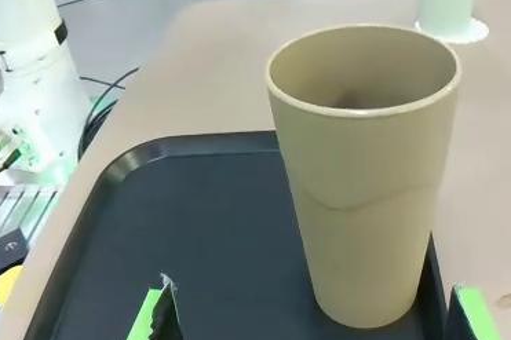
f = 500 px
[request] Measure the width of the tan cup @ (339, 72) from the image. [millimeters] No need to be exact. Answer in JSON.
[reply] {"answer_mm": 71}
